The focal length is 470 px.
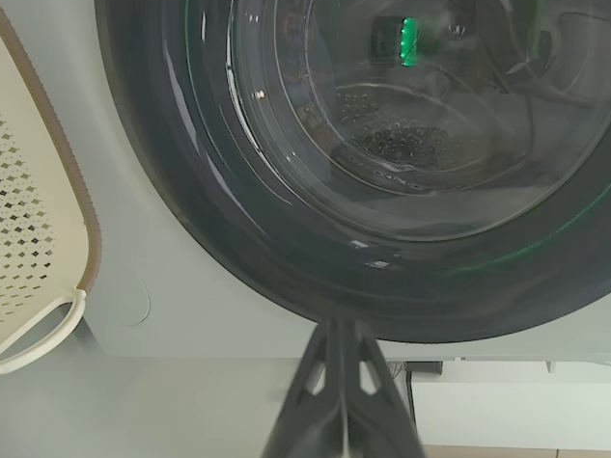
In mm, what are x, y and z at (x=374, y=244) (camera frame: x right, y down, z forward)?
(68, 16, 452)

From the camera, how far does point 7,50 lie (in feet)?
1.302

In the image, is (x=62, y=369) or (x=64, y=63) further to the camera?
(x=62, y=369)

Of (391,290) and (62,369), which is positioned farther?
(62,369)

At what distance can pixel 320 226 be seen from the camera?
0.465m

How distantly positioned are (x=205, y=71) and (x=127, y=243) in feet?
0.609

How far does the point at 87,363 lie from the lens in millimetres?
584

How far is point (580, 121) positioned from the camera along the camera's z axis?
1.220 ft

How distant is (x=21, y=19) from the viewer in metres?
0.411

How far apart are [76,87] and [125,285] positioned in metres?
0.199

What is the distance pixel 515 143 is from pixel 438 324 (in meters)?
0.174

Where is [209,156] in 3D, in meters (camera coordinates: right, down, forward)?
(-0.082, -0.062, 0.427)

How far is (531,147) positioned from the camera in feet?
1.291

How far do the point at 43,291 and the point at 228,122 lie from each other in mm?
240

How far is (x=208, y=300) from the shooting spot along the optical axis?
0.495 meters

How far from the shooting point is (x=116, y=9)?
36.6cm

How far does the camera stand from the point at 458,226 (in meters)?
0.436

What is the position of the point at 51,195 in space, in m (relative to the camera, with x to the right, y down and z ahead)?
(-0.239, -0.031, 0.462)

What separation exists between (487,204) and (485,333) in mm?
117

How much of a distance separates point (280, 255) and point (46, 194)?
229mm
